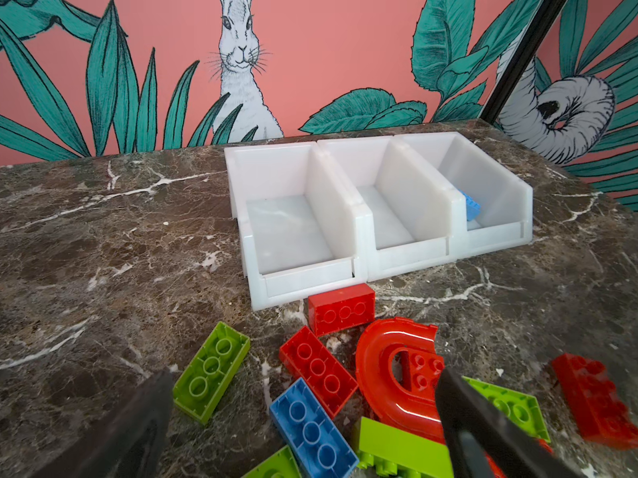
[request] Robot, is the blue brick at (307, 429) under 20 cm from your finger tips? Return a boolean.
[reply] True
[request] Does the lime green brick at (201, 385) lie left or right of the jaws?
[reply] Left.
[request] How far ahead of the fingertips is the lime green brick at (201, 385), measured along the gripper's pointing direction in cm?
[reply] About 7.7 cm.
[request] Tell me the up/down offset of the lime green brick at (201, 385) relative to the end effector's line of sight in the wrist image. Use cm.
[reply] 10.9 cm down.
